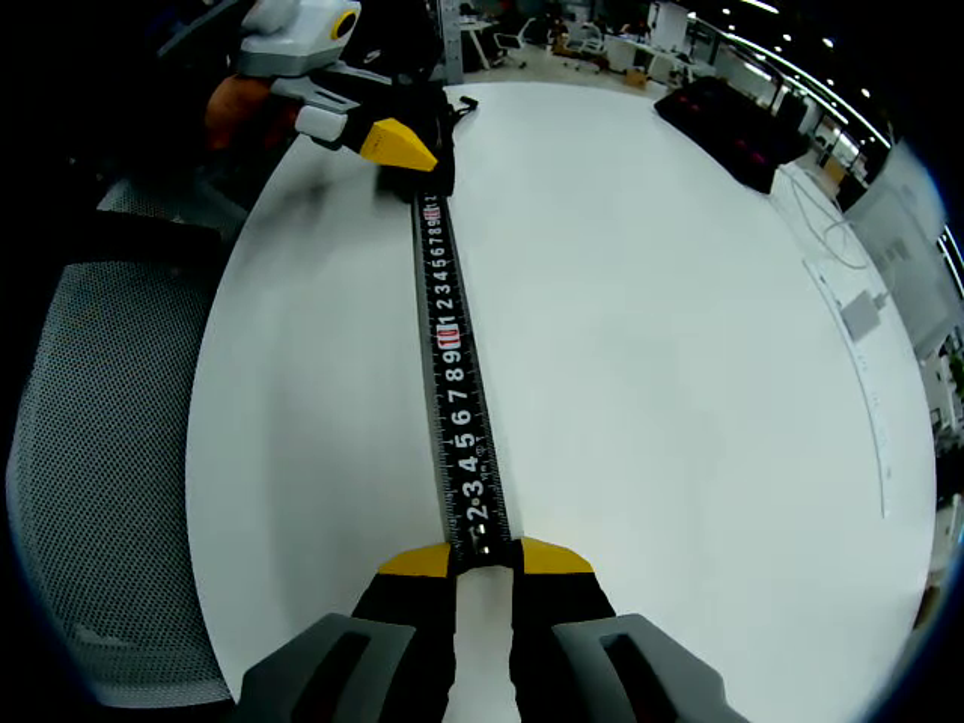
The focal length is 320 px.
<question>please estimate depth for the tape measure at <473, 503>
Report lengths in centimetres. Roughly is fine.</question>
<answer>Around 11 centimetres.</answer>
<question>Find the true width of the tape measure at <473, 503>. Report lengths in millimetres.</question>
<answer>About 22 millimetres across.</answer>
